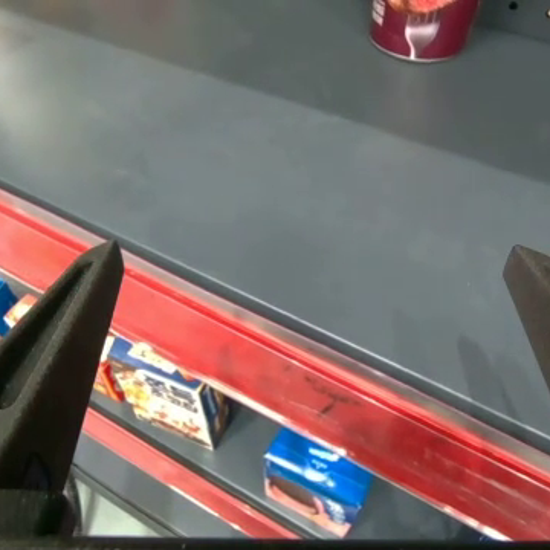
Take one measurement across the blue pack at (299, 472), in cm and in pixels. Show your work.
Actual size ≈ 9.3 cm
Edge pixels: (266, 453), (361, 508)
Size in pixels = √((361 − 266)² + (508 − 453)²) = 110 px
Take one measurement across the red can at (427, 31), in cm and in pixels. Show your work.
Actual size ≈ 6.0 cm
Edge pixels: (372, 31), (469, 31)
Size in pixels = 469 − 372 = 97 px
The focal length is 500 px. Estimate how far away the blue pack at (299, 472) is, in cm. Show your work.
Depth = focal length × actual size / size in pixels = 500 × 9.3 / 110 = 42.3 cm
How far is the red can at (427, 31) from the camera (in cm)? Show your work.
Depth = focal length × actual size / size in pixels = 500 × 6.0 / 97 = 30.9 cm
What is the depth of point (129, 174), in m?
0.25
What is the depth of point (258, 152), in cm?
26.1
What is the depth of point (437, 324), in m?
0.20
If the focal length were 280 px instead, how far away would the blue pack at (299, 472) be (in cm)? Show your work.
Depth = focal length × actual size / size in pixels = 280 × 9.3 / 110 = 23.7 cm
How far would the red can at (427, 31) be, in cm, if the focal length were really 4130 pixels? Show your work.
Depth = focal length × actual size / size in pixels = 4130 × 6.0 / 97 = 255.5 cm
